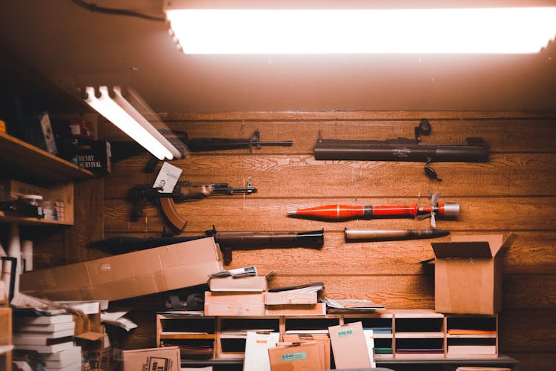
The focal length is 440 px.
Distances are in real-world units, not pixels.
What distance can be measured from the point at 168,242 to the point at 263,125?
3.62ft

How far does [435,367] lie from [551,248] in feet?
4.04

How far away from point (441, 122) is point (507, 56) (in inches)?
38.8

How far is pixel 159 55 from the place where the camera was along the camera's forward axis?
2.33m

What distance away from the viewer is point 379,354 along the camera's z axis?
284cm

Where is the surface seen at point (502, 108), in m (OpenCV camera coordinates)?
(1.66, -0.57, 3.28)

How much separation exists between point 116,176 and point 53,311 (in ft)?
3.65

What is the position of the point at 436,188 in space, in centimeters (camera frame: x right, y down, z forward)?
(117, 2, 327)

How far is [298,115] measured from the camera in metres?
3.34

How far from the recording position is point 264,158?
331 centimetres

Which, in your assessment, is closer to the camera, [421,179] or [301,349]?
[301,349]

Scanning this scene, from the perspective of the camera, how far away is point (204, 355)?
109 inches

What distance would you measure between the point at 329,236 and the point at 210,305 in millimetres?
988

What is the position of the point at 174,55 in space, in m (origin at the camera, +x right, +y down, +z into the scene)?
(-0.54, -0.68, 2.33)

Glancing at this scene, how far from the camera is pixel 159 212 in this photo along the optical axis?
3.27 meters

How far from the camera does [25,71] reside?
8.23 ft

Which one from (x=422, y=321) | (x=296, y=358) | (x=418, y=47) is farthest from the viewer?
(x=422, y=321)

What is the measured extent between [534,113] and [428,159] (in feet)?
2.95

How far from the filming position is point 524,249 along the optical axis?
321 centimetres

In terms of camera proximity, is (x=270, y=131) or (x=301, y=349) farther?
(x=270, y=131)

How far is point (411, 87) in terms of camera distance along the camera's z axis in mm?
2822

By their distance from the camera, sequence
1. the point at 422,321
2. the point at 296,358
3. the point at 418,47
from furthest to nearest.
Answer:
1. the point at 422,321
2. the point at 296,358
3. the point at 418,47

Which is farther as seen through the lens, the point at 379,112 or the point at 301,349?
the point at 379,112
